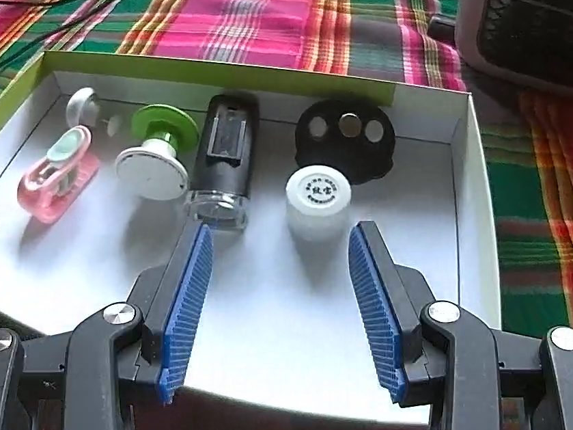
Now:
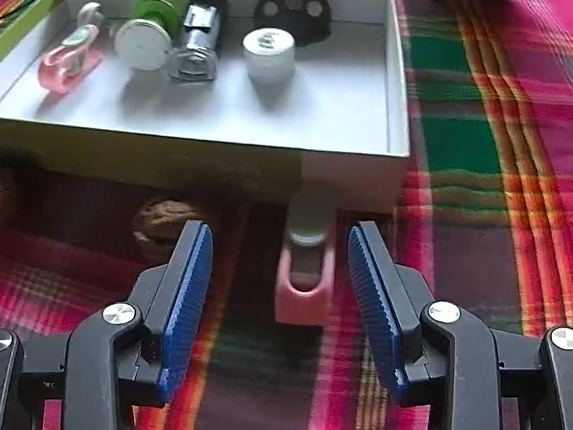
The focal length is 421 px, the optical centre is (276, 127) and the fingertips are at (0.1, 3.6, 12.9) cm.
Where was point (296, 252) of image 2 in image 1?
out of view
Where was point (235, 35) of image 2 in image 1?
[269, 151]
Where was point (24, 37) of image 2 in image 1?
[3, 126]
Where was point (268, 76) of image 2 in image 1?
[314, 232]
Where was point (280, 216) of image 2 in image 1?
out of view
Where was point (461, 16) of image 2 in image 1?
[536, 129]
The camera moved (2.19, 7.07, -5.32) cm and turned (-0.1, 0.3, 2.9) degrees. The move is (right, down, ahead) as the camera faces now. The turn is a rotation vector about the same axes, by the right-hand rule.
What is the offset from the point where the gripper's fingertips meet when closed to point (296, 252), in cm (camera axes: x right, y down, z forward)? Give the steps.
Match in image 1: out of view, so can't triangulate
Depth ≈ 13.6 cm
Right of the camera ≈ 0.7 cm
Down from the camera ≈ 4.2 cm
Offset = (right, down, depth) - fingertips = (0.7, 4.2, 13.6) - (0.1, 3.6, 12.9) = (0.6, 0.6, 0.7) cm
Is that point where the fingertips would close? maybe
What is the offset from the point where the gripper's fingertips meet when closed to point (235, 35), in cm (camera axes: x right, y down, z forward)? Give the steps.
Match in image 1: (269, 151)
Lens distortion: small
Without the rotation = (269, 151) rotated by (0.1, -0.3, -2.9) degrees = (268, 151)
Parallax in y = 151 - 35 = 116 px
Pixels from centre = 151 - 127 = 24 px
Depth = (focal length × move down - pixels from centre × move ahead) / parallax = (421 × 7.07 - 24 × (-5.32)) / 116 = (2976.47 - (-127.68)) / 116 = 3104.15 / 116 = 26.8 cm
Right of the camera ≈ -2.7 cm
Down from the camera ≈ -6.0 cm
Offset = (right, down, depth) - fingertips = (-2.7, -6.0, 26.8) - (0.1, 3.6, 12.9) = (-2.8, -9.6, 13.9) cm
Is that point where the fingertips would close? no
